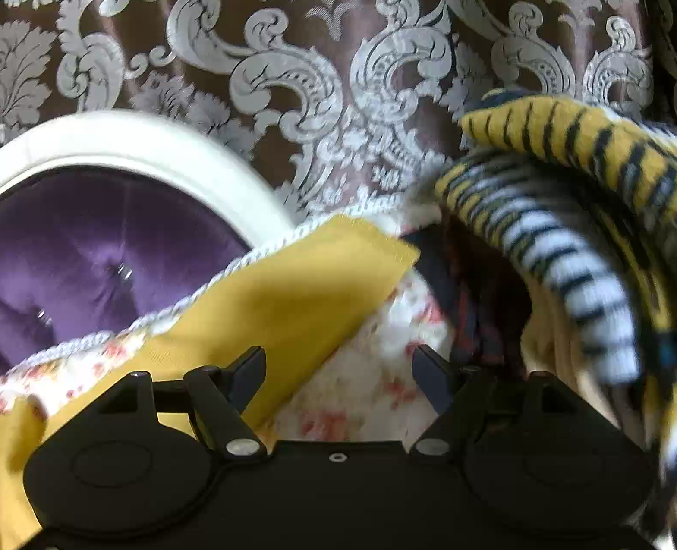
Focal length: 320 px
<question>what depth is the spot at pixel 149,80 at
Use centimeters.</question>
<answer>Maybe 20.0 centimeters.</answer>
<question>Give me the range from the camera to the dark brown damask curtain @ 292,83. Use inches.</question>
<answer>8.5 inches, roughly.</answer>
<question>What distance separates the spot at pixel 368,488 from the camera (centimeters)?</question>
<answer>Somewhere near 4.6 centimeters.</answer>
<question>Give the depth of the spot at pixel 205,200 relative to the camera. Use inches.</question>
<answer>It's roughly 9.5 inches from the lens.</answer>
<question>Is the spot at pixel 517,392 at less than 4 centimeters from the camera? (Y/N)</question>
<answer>N</answer>
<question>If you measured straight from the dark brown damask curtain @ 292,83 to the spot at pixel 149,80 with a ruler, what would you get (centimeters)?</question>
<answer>Roughly 12.8 centimeters.</answer>
